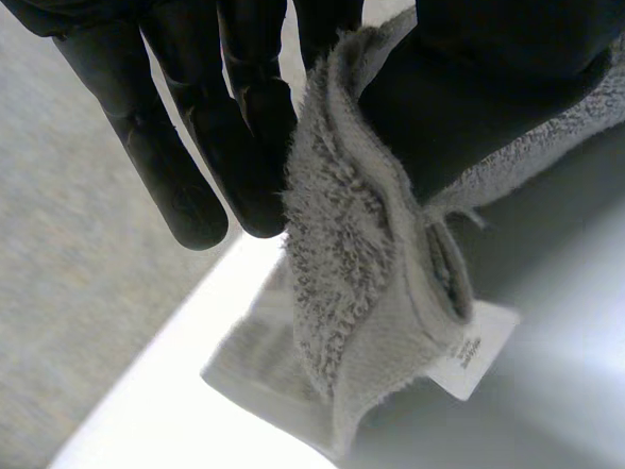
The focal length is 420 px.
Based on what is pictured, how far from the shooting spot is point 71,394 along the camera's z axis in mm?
592

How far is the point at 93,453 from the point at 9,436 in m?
0.148

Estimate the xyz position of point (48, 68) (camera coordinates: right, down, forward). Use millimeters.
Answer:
(-356, -224, 560)

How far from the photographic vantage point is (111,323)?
610mm

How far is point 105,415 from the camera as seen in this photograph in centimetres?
56.5

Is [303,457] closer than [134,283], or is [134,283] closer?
[303,457]

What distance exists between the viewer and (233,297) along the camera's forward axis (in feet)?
1.822

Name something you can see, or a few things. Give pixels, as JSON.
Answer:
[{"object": "white label", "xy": [470, 351]}, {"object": "towel", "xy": [364, 303]}]

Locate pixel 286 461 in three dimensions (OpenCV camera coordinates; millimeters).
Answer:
(-21, 184, 334)

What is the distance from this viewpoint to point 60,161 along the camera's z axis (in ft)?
1.875

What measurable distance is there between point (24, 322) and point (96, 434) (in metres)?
0.181

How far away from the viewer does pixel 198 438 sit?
409 mm

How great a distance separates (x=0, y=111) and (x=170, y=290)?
0.327m

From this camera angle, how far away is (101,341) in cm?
60.6

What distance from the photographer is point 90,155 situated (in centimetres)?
58.8

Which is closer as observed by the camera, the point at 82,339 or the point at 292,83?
the point at 82,339

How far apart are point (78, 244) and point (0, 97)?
0.691 ft

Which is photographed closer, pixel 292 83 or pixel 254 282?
pixel 254 282
